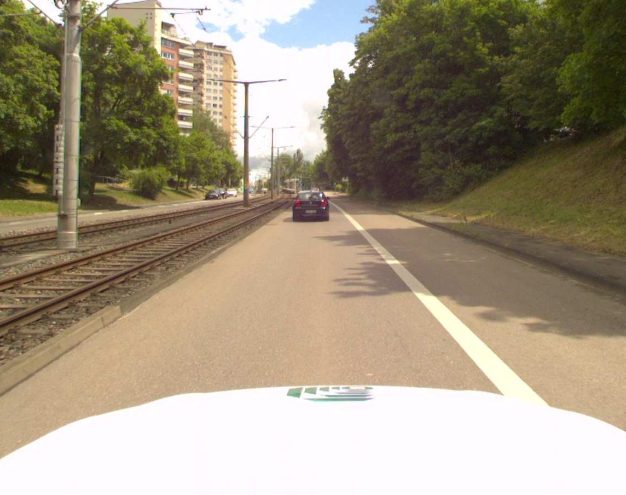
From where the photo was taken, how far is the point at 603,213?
13812 millimetres

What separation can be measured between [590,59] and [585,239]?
8.90m

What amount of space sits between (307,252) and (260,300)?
5370mm

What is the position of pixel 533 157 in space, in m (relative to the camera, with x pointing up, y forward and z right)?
(4.93, 28.67, 12.17)

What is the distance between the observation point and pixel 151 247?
14305 millimetres

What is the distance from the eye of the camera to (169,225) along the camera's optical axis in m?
21.1

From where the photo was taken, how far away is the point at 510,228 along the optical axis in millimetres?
16442

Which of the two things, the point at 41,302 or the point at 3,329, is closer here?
the point at 3,329

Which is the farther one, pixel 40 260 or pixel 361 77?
pixel 361 77

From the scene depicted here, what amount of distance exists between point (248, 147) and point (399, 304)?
36.8 meters

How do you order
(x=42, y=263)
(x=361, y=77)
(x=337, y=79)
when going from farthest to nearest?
(x=337, y=79)
(x=361, y=77)
(x=42, y=263)

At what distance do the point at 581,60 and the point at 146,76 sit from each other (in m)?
32.2

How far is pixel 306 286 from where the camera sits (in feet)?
27.8

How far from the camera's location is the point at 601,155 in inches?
800

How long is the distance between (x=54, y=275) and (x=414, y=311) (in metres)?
6.64

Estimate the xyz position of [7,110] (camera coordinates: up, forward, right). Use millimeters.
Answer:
(5733, 22197, -12918)

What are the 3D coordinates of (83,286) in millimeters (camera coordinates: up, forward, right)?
(-589, 8730, -3670)

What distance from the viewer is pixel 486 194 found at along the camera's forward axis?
85.0 ft

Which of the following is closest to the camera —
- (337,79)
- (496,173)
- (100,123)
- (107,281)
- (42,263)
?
(107,281)

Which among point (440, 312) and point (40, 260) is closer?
point (440, 312)

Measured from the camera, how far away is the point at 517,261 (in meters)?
10.9

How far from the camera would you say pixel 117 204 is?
4445 cm

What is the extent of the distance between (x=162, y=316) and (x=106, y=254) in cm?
622
